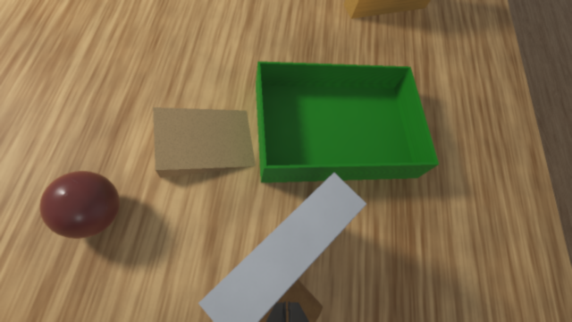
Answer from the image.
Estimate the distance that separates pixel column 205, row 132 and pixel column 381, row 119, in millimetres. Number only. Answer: 207
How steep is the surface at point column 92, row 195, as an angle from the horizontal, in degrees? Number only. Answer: 37
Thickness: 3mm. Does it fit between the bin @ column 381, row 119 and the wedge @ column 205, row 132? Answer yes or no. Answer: yes
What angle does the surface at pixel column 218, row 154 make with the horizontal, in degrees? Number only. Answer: 12
